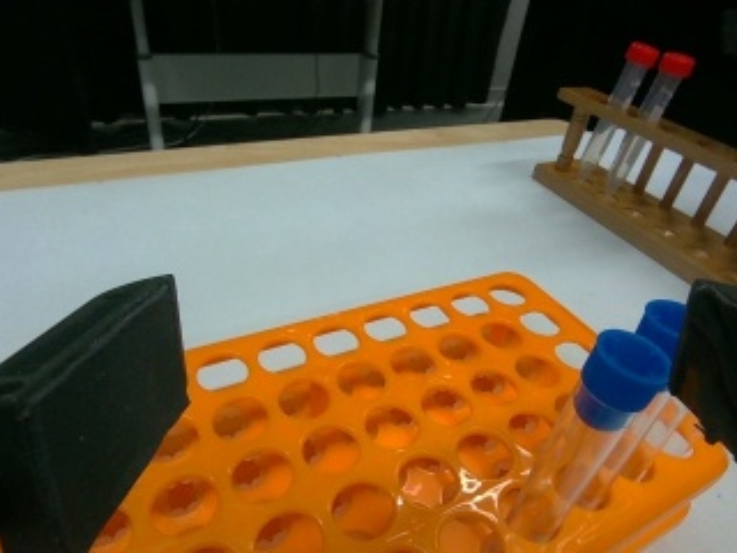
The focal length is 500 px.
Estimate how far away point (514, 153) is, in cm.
53.3
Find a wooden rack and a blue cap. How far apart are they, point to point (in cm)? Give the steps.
Wooden rack: at (701, 254), depth ≈ 37.0 cm
Blue cap: at (625, 367), depth ≈ 10.8 cm
Difference in the image plane ≈ 18.9 cm
Depth difference = 37.0 - 10.8 = 26.2 cm
Distance = √(difference in the image plane² + depth difference²) = √(18.9² + 26.2²) = 32.3 cm
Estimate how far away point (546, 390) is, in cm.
19.1
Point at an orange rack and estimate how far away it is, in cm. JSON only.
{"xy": [353, 436], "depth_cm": 16.5}
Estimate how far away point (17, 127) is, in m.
1.607
